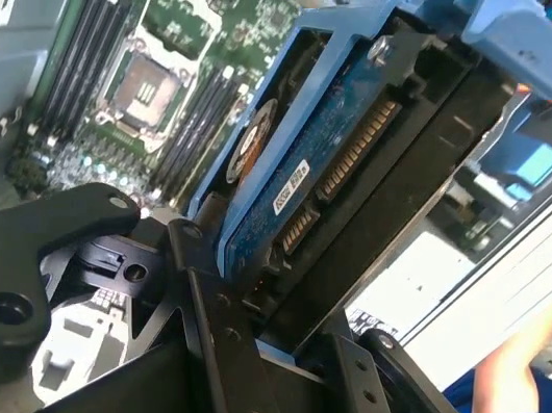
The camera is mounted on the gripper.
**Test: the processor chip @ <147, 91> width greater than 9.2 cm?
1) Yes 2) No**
2)

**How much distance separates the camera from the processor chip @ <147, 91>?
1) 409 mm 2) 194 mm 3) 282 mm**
1)

